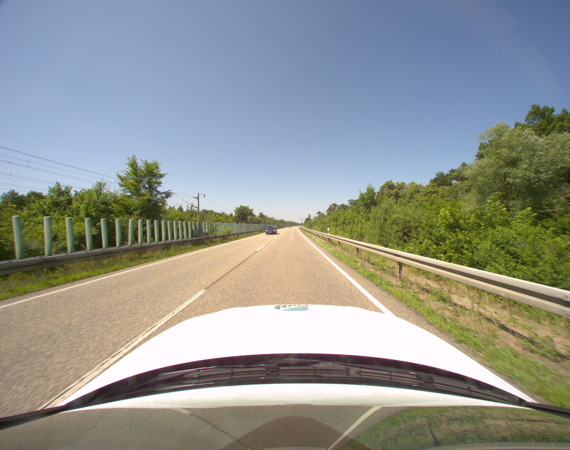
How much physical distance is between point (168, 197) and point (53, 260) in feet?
36.1

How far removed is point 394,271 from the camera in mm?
8144

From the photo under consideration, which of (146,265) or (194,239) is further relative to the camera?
(194,239)

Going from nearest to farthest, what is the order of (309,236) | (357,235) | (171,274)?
(171,274) → (357,235) → (309,236)

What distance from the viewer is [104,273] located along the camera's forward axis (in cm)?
717

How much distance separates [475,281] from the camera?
3.53 meters

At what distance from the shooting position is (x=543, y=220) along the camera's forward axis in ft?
40.0

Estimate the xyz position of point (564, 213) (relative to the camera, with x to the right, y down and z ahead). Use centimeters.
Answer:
(1502, -55, 1164)

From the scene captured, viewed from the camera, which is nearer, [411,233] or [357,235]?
[411,233]

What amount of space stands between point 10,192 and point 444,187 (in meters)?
77.7

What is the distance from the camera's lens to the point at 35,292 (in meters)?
5.24

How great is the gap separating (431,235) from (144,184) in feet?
62.7

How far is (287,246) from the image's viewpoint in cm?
1534

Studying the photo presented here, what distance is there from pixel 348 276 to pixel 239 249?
9.09 metres

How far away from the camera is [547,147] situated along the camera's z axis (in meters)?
11.6

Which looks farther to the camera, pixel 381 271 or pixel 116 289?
pixel 381 271

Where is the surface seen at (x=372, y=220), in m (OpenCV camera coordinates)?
(5.95, -0.23, 15.18)

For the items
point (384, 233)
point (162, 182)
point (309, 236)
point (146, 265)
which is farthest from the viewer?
point (309, 236)

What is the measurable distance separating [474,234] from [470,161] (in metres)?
9.30

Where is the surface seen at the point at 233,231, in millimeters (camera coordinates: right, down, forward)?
(-7249, 1037, 28034)

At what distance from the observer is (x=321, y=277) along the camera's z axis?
20.2 feet

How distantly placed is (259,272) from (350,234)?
1511 centimetres

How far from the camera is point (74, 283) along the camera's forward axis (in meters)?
5.97
